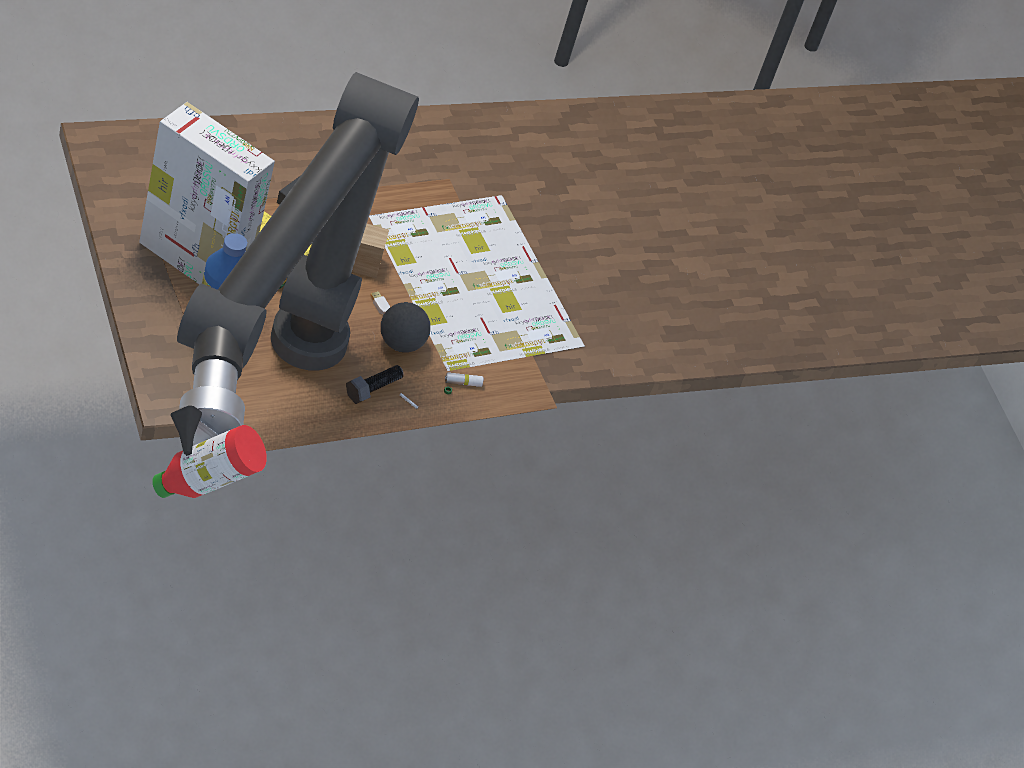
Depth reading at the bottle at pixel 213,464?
Depth: 3.21 m.
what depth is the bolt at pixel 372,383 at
About 3.65 m.
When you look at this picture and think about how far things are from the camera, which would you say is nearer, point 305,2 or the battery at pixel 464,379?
Looks like the battery at pixel 464,379.
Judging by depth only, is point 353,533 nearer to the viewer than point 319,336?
no
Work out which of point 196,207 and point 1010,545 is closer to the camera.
Point 196,207, by the look of it.
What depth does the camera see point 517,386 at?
The camera is 3.73 m from point 517,386.
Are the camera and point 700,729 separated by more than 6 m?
no
